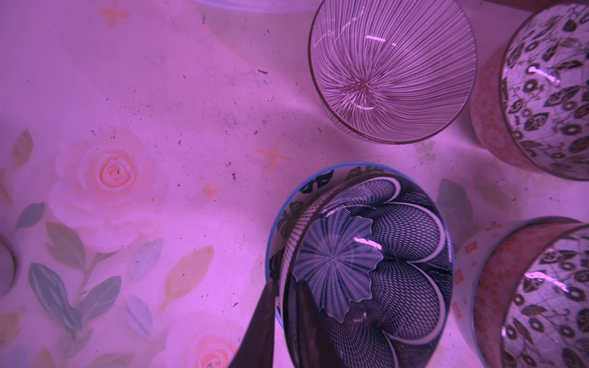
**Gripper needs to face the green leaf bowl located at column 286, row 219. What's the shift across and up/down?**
right: 0.1 cm, up: 0.6 cm

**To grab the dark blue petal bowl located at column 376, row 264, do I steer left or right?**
right

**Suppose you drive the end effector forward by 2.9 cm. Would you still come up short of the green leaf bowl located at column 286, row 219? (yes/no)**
yes

